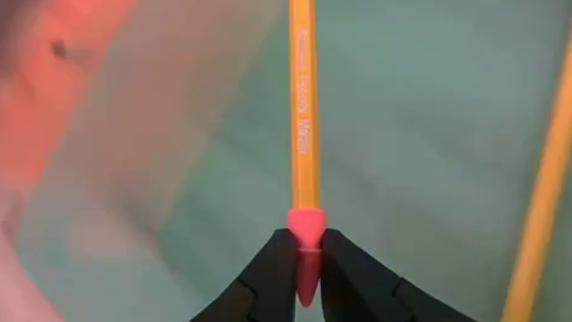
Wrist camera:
Measured from the camera, the pencil at pixel column 304, row 101 is 11 centimeters away.
Measured from the camera, pixel column 26, row 100 is 32 centimeters away.
Measured from the camera, pixel column 378, row 294 is 7 centimeters away.
Measured from the camera, pixel column 70, row 16 is 32 centimeters away.
Measured from the camera, pixel column 517, row 199 is 15 centimeters away.
Measured from the camera, pixel column 503, row 28 is 17 centimeters away.
